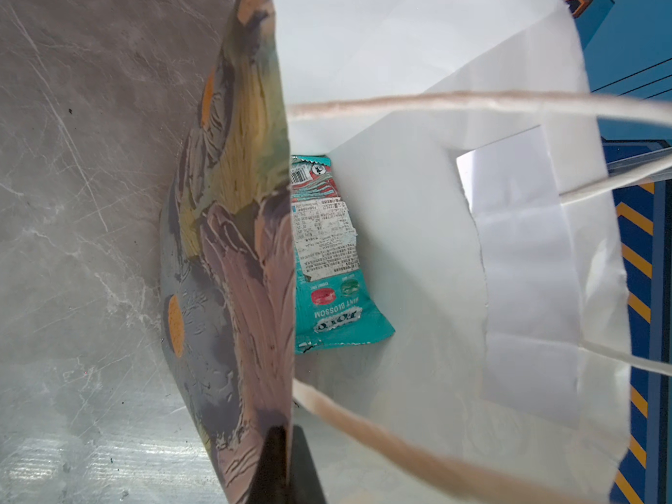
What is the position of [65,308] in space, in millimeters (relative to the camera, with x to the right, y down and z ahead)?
(-225, 44, 240)

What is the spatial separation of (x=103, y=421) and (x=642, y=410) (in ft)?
3.062

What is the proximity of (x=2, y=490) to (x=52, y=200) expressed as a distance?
0.708 ft

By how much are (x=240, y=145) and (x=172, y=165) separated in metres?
0.239

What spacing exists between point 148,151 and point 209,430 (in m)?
0.244

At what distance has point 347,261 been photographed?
0.992ft

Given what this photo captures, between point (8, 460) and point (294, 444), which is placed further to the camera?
point (8, 460)

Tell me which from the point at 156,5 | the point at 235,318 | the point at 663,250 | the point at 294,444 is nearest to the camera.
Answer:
the point at 294,444

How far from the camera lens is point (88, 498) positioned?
0.242m

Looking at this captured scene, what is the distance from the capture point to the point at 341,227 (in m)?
0.256

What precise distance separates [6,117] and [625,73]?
811mm

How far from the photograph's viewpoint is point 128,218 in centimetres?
27.1

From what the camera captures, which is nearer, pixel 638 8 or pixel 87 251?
pixel 87 251

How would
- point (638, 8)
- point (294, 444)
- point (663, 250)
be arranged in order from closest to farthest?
point (294, 444) < point (638, 8) < point (663, 250)

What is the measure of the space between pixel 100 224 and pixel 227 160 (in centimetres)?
22.8

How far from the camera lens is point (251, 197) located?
9.4cm

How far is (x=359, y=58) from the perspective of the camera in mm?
139

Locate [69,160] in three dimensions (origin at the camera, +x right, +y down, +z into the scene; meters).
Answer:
(-0.227, -0.073, 0.248)

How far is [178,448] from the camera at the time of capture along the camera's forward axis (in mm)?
283

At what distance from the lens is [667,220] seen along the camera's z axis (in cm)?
80.5

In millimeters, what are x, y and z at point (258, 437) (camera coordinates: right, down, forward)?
(-25, 55, 100)

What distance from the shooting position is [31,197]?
232mm

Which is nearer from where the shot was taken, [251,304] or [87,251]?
[251,304]
